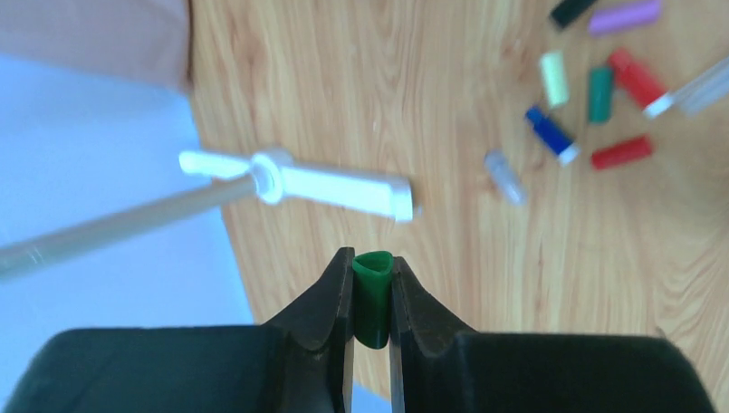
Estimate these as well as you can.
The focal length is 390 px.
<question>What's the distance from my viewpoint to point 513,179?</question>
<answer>27.3cm or so.</answer>
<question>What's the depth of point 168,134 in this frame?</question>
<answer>Close to 53.4cm.</answer>
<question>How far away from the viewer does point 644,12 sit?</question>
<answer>Roughly 19.0cm.</answer>
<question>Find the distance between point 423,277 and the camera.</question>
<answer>37.5cm or so.</answer>
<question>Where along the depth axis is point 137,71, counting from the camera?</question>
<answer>The depth is 43.4cm.</answer>
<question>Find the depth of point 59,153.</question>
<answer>Estimated at 44.8cm.</answer>
